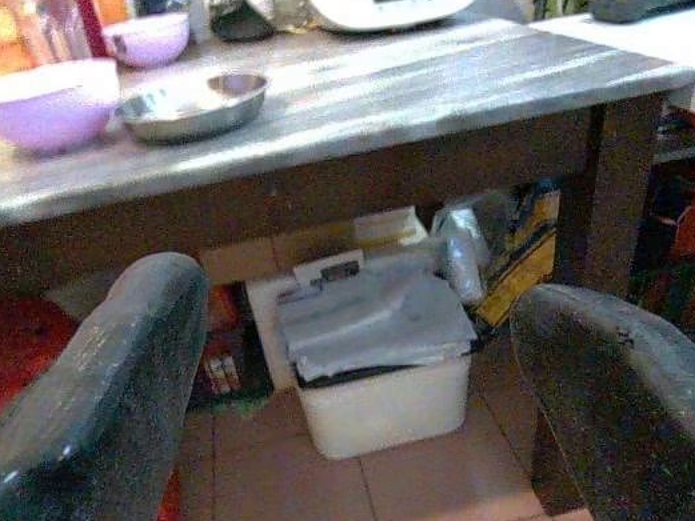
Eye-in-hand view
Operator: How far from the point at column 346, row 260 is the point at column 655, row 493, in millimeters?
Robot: 952
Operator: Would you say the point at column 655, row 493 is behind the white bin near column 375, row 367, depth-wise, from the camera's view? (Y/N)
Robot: N.
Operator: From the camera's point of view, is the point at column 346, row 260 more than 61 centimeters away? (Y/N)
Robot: Y.
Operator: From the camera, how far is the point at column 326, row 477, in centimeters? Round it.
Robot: 101
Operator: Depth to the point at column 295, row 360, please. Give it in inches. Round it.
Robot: 36
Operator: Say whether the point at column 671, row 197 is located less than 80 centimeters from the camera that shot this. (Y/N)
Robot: N.
